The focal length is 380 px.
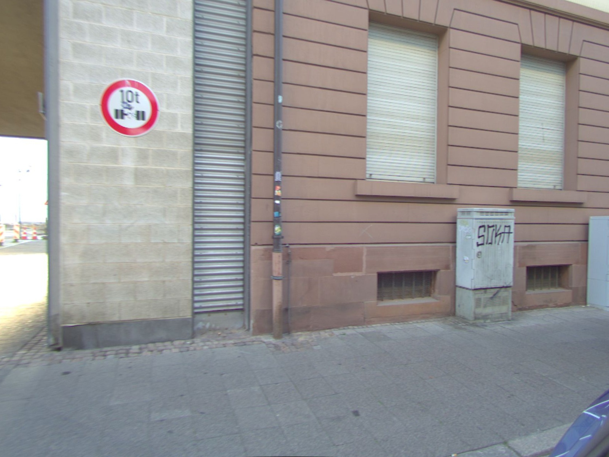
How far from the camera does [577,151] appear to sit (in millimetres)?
6483

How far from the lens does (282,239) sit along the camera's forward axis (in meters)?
4.43

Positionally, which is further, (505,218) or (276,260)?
(505,218)

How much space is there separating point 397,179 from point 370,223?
2.24ft

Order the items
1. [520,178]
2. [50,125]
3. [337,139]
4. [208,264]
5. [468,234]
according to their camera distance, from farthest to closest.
[520,178] → [468,234] → [337,139] → [208,264] → [50,125]

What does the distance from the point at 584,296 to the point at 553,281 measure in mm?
593

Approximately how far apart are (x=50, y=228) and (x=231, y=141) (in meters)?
2.12

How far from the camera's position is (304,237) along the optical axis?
4.69 meters

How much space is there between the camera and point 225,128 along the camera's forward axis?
4.56m

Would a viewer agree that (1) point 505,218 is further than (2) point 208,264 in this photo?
Yes

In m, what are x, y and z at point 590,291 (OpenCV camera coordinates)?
(4.78, 1.01, 6.50)

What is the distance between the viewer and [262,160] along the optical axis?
449 centimetres

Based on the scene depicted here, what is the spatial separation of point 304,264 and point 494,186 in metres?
3.26

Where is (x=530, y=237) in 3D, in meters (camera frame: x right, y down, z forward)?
(3.56, 0.13, 6.09)

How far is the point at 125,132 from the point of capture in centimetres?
390

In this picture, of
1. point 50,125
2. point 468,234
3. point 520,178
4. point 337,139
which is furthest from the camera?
point 520,178

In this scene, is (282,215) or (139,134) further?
(282,215)

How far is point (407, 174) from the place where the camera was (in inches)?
217

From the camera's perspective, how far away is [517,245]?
233 inches

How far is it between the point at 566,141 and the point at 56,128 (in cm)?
759

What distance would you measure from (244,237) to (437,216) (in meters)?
2.73

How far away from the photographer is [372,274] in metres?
5.01

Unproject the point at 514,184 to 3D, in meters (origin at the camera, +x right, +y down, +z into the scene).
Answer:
(3.24, -0.66, 5.94)
